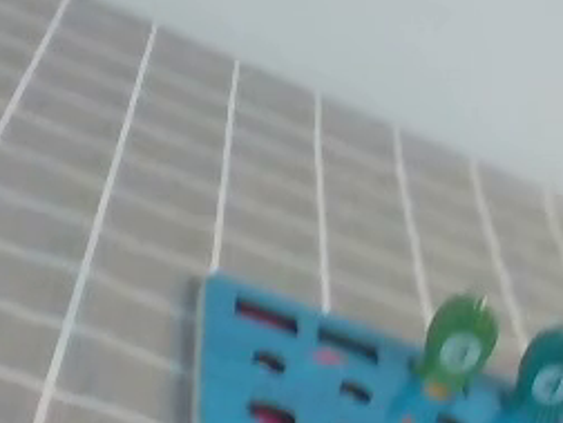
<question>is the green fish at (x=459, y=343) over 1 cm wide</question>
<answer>Yes</answer>
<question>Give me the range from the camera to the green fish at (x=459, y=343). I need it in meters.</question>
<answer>0.500</answer>
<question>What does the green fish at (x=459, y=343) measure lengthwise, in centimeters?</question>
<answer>4.1</answer>
